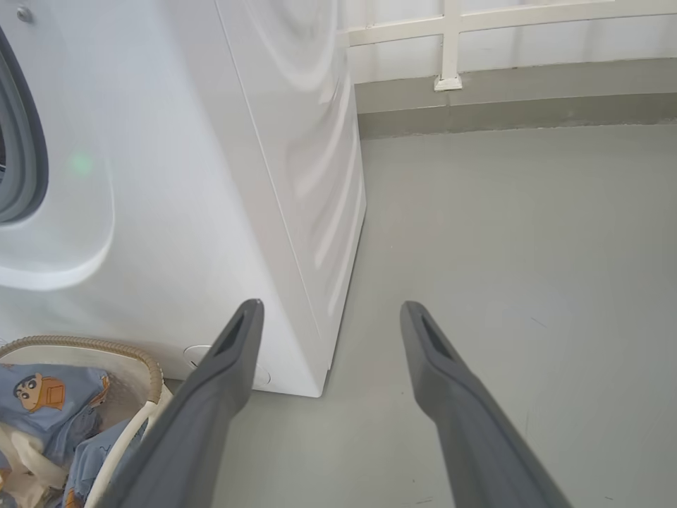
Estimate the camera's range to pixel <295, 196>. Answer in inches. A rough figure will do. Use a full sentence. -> The estimated depth of pixel <295, 196> from the camera is 12 in.
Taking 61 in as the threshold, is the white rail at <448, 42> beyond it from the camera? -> no
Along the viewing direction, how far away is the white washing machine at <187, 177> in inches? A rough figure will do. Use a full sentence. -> The photo places the white washing machine at <187, 177> at a depth of 8 in.
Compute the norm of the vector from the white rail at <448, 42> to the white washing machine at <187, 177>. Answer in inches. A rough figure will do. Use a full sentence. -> The distance of the white rail at <448, 42> from the white washing machine at <187, 177> is about 35 in.
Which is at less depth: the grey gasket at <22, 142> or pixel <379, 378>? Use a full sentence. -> Of the grey gasket at <22, 142> and pixel <379, 378>, nearest the camera position is the grey gasket at <22, 142>.
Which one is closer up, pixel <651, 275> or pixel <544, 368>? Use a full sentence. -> Between pixel <651, 275> and pixel <544, 368>, the one closer to the camera is pixel <544, 368>.
